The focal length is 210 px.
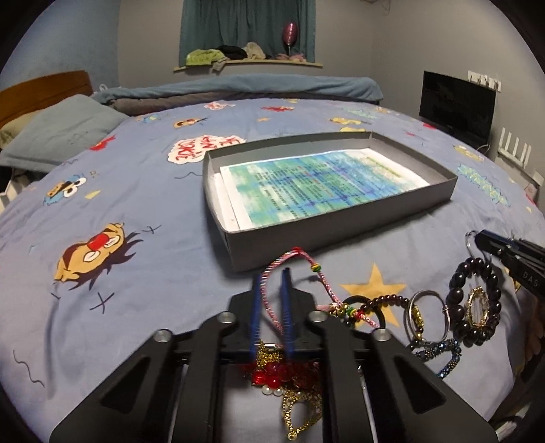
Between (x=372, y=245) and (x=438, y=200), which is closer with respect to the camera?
(x=372, y=245)

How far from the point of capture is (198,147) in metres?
0.36

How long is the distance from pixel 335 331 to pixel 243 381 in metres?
0.06

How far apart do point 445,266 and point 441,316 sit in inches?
1.89

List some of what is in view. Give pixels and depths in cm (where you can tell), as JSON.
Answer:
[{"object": "pink cord bracelet", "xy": [272, 282]}, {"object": "bed", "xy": [142, 211], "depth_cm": 20.7}, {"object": "gray box", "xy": [341, 231], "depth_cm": 15.5}]

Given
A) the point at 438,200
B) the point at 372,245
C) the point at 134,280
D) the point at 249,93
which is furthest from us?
the point at 249,93

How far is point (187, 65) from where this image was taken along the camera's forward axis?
1.55m

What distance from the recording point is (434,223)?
0.17 metres

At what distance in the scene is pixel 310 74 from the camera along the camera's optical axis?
1.90 metres

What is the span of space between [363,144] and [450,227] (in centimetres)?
22.7

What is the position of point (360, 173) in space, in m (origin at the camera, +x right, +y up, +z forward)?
(0.121, 0.072, 0.266)

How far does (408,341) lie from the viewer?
0.335ft

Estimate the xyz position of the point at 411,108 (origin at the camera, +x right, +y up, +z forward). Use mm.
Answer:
(1335, 1119, 1458)

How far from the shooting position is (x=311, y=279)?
0.453 feet

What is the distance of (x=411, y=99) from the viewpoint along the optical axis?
141.1 cm

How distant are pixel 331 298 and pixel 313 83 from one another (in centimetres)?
125.7

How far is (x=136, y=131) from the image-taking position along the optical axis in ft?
1.76

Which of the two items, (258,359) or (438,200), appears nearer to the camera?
(258,359)
